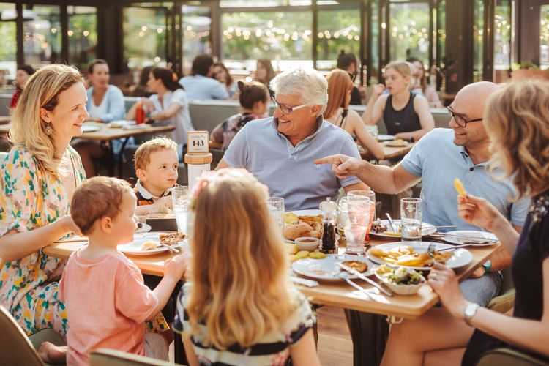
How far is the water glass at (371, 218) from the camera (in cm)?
223.8
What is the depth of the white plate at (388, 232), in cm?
230.9
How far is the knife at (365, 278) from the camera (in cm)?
185.0
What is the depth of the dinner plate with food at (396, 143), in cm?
527.7
